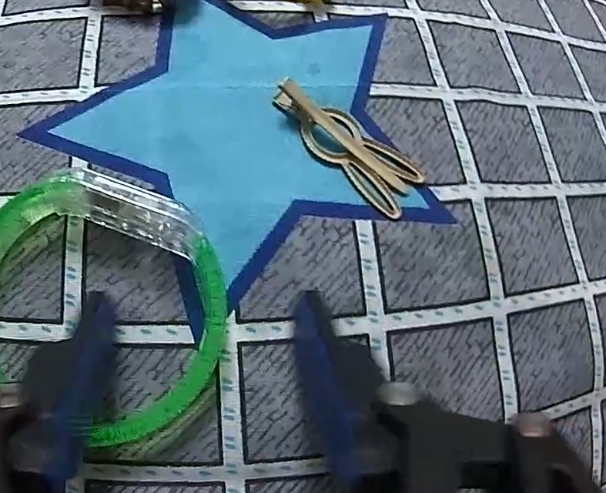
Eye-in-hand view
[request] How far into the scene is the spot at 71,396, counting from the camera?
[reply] 7.7 centimeters
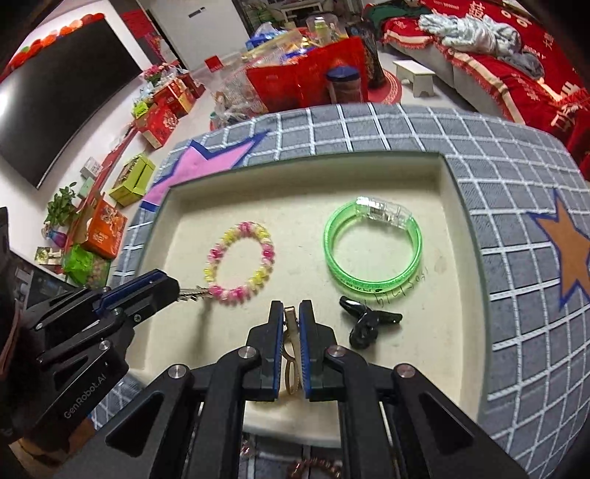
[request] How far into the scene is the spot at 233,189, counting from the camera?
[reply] 22.4 centimeters
